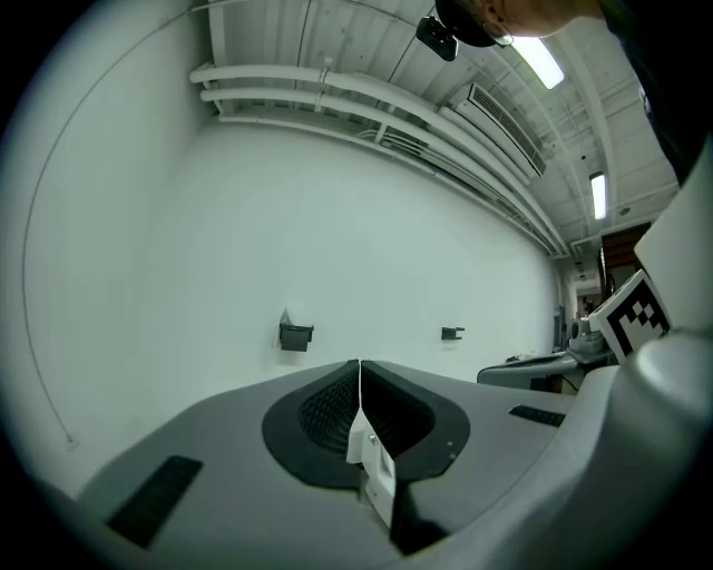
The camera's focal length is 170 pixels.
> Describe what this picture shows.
A fisheye view over a grey and black gripper shows a plain white wall with two small dark fixtures, white pipes near the ceiling, and part of a person's head at the top.
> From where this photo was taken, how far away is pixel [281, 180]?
The z-distance from the camera to pixel [281, 180] is 100.3 cm.
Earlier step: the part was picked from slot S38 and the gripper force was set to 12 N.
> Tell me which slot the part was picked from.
The part was picked from slot S38.
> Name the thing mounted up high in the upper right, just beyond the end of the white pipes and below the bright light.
It looks like a white air conditioning unit.
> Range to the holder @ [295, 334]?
From the viewpoint of this photo, the holder @ [295, 334] is 81.0 cm away.
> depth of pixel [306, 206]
Pixel [306, 206] is at a depth of 103.8 cm.
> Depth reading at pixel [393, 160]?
Measured from the camera, pixel [393, 160] is 138.5 cm away.
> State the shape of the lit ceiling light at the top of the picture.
A long rectangle.
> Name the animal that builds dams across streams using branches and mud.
The beaver.
